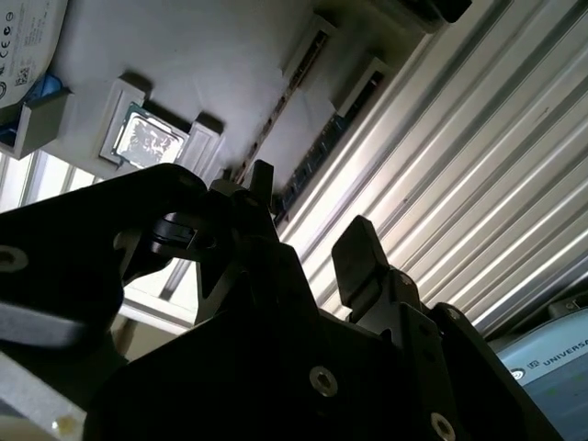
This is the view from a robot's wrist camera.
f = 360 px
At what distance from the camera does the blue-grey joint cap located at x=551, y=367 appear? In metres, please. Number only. 0.311
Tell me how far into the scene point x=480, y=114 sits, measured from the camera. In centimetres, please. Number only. 23.2
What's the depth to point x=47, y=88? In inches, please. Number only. 8.0
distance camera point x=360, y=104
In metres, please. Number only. 0.199
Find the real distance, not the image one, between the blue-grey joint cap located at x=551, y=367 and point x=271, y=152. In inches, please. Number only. 11.9
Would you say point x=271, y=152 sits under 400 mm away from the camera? yes
